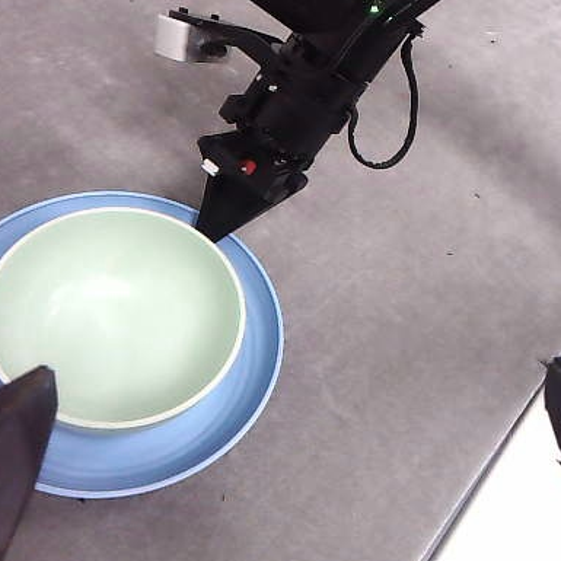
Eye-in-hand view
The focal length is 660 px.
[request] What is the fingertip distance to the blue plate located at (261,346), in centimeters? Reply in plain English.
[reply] From the end effector fingertips to the blue plate located at (261,346) it is 29.3 centimeters.
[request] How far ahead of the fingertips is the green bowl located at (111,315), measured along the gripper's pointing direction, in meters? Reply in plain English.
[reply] The gripper's remaining advance to be level with the green bowl located at (111,315) is 0.263 meters.
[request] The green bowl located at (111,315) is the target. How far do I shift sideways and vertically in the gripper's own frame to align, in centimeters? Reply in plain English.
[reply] In the gripper's own frame, pointing the fingers straight at the green bowl located at (111,315) calls for a shift of 12.1 centimeters to the left and 12.9 centimeters down.
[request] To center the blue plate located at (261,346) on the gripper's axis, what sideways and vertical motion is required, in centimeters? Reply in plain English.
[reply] The alignment correction needed for the blue plate located at (261,346) in gripper coordinates is 2.7 centimeters to the left and 14.5 centimeters down.
